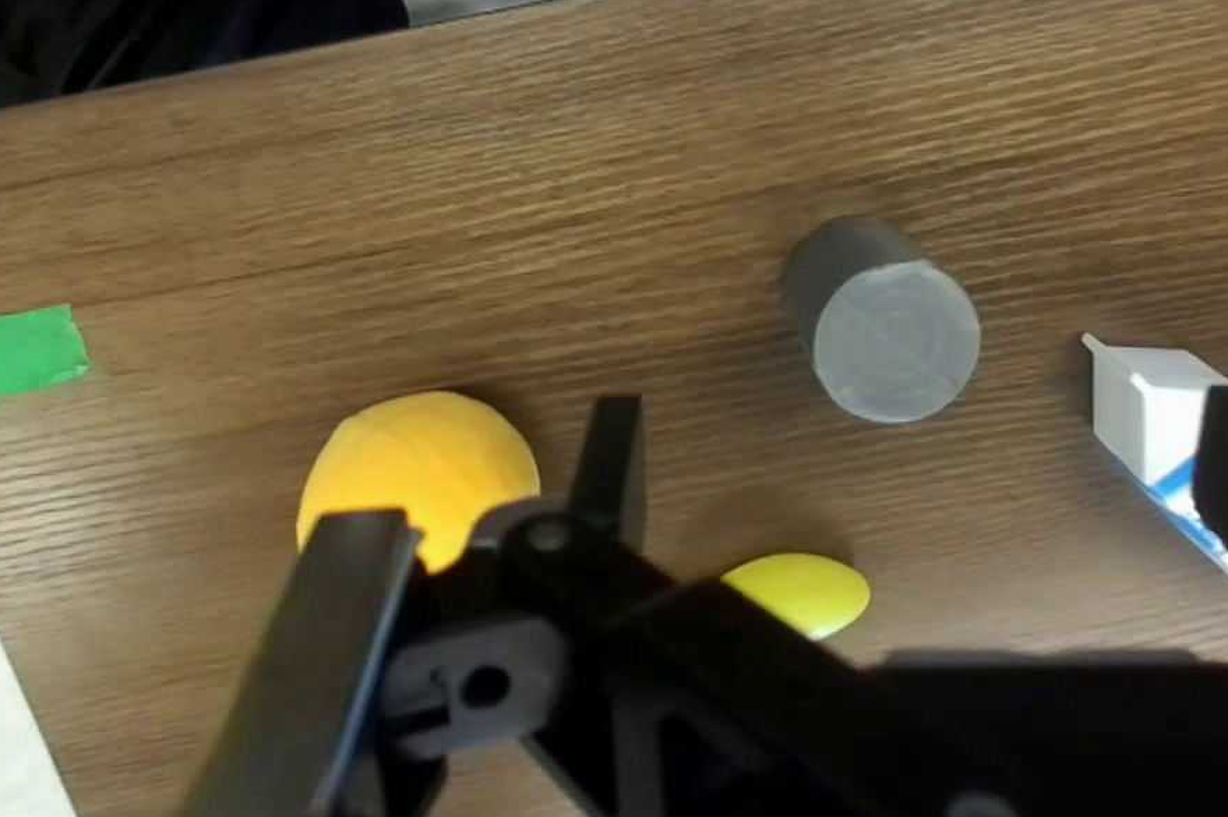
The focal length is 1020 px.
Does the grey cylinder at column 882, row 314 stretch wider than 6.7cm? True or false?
false
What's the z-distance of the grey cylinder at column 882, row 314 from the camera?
around 0.253m
